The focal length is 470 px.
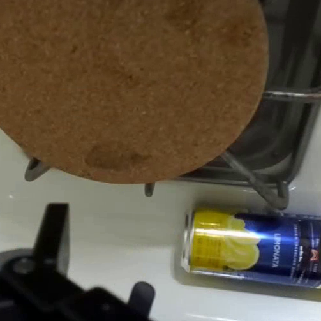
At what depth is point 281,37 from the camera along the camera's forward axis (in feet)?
1.025

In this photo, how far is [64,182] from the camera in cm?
40.1

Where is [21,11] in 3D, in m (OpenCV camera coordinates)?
(-0.079, -0.085, 0.262)

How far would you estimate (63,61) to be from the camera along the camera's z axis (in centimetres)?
28.1

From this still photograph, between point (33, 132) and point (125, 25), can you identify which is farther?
point (33, 132)

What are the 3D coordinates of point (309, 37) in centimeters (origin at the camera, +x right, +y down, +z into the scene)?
(9.2, -7.7, 31.1)

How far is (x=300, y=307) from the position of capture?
418 mm

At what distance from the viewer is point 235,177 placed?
383 millimetres

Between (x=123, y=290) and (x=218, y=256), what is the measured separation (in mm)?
102

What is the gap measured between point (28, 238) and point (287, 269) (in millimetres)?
236

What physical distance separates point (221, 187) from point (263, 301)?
11.4 cm

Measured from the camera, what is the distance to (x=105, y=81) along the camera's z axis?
0.288m

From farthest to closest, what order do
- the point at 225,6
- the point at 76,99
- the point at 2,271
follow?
the point at 76,99, the point at 225,6, the point at 2,271

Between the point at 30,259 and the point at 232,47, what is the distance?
0.190 meters

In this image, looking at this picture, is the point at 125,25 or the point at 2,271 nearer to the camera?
the point at 2,271

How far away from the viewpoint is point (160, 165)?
330mm

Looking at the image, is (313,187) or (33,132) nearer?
(33,132)

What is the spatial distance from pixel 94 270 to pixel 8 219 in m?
0.096

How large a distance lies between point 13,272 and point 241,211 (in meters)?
0.310

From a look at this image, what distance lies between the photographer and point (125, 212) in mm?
419

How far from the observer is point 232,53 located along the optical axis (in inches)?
10.66

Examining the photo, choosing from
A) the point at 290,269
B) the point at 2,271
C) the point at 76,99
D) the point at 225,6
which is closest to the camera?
the point at 2,271

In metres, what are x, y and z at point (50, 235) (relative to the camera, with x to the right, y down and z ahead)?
(-0.032, 0.022, 0.132)
